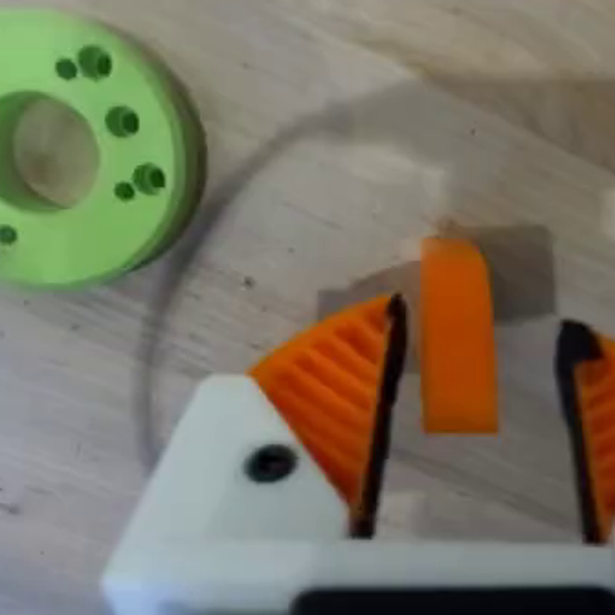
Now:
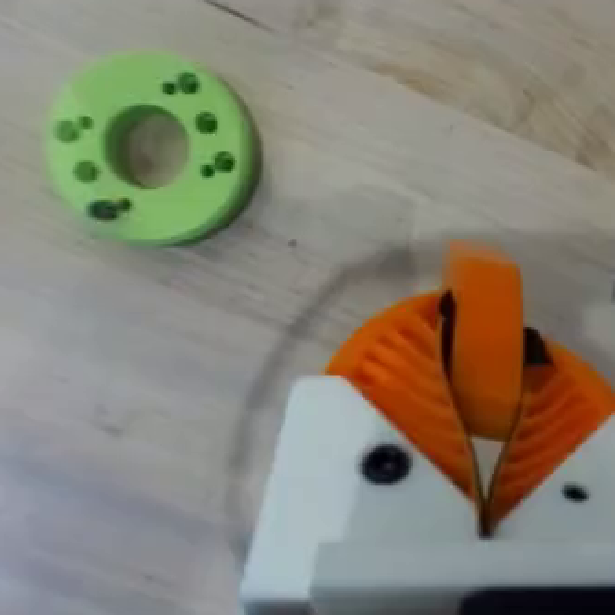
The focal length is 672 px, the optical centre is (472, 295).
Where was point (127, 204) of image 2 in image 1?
[11, 234]
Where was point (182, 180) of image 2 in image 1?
[90, 202]
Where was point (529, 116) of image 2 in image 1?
[581, 122]
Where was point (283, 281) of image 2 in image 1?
[236, 332]
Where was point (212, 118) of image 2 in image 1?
[130, 114]
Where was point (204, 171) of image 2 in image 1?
[120, 191]
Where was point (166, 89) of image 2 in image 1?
[62, 69]
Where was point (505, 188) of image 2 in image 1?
[541, 219]
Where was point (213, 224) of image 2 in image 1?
[135, 262]
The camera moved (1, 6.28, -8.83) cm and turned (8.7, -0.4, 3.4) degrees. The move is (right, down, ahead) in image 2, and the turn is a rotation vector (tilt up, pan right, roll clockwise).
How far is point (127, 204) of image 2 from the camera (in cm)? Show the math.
Same point in image 1: (11, 234)
Lens distortion: small
With the camera's turn undone = (11, 234) rotated by (-8.7, 0.4, -3.4) degrees = (18, 363)
Shift in y = 363 − 204 = 159 px
Pixels from centre = 363 − 295 = 68 px
Depth = (focal length × move down − pixels from centre × move ahead) ÷ shift = (672 × 6.28 − 68 × (-8.83)) ÷ 159 = (4220.16 − (-600.44)) ÷ 159 = 4820.6 ÷ 159 = 30.3 cm
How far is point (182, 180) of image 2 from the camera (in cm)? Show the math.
Same point in image 1: (90, 202)
Lens distortion: small
With the camera's turn undone = (90, 202) rotated by (-8.7, 0.4, -3.4) degrees = (97, 327)
Shift in y = 327 − 180 = 147 px
Pixels from centre = 327 − 295 = 32 px
Depth = (focal length × move down − pixels from centre × move ahead) ÷ shift = (672 × 6.28 − 32 × (-8.83)) ÷ 147 = (4220.16 − (-282.56)) ÷ 147 = 4502.72 ÷ 147 = 30.6 cm
